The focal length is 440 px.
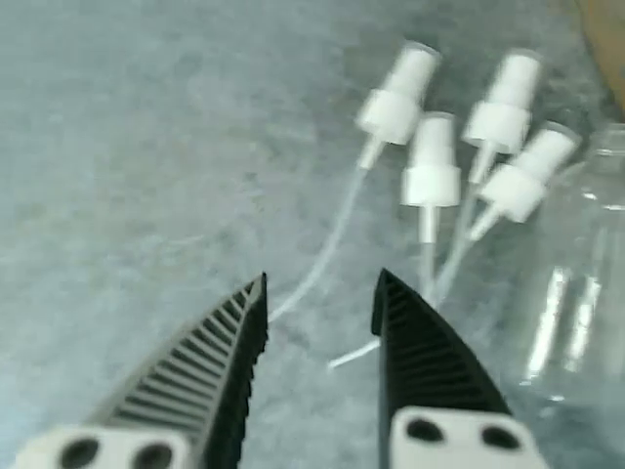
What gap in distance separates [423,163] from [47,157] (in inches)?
8.12

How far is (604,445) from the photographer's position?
210mm

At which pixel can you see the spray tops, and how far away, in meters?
(432, 176), 0.205 meters

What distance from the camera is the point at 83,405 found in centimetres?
26.1

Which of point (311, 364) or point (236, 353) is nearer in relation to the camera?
point (236, 353)

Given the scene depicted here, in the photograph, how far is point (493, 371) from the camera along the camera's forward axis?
21.7cm

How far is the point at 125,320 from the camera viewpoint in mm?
247

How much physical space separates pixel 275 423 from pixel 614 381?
0.542 feet

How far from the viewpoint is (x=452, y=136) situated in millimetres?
213

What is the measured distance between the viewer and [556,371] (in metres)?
0.21

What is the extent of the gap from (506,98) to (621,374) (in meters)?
0.14

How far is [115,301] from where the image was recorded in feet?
0.81

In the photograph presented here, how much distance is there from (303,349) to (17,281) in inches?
6.87

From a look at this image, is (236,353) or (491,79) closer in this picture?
(236,353)

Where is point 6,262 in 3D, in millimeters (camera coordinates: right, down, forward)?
(-180, 14, 260)

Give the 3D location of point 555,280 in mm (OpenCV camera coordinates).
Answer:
(113, 20, 206)

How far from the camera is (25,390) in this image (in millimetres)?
266
